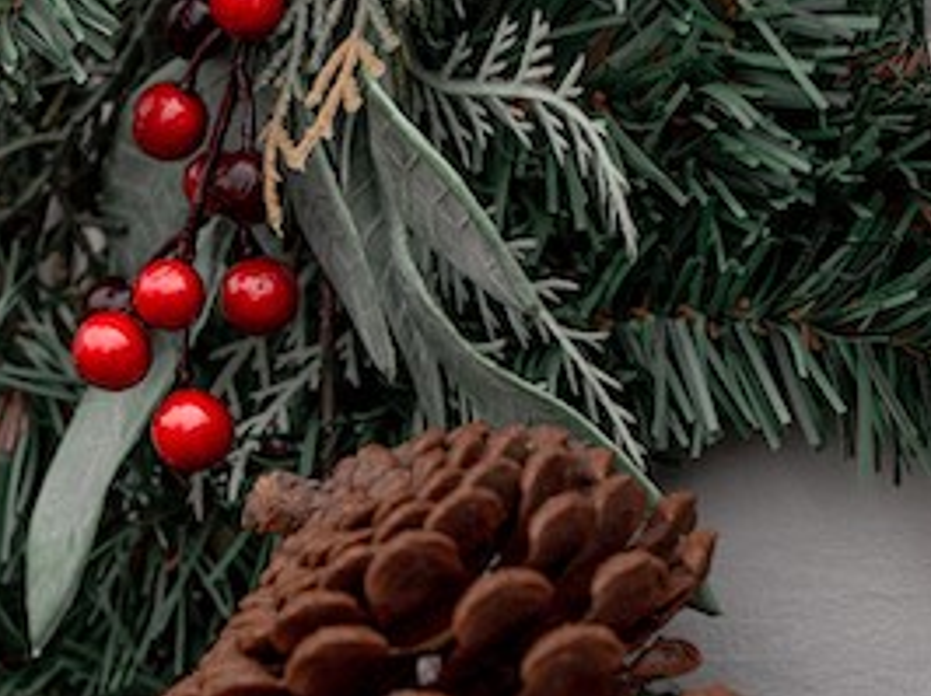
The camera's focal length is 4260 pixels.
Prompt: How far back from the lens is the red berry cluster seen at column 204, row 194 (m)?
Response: It's about 0.764 m away.

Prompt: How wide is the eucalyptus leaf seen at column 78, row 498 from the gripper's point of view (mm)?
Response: Around 13 mm, I'd say.

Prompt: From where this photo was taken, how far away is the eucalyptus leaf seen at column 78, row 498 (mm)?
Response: It's about 767 mm away.

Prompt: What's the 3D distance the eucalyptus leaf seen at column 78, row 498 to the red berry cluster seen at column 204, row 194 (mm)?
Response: 59 mm

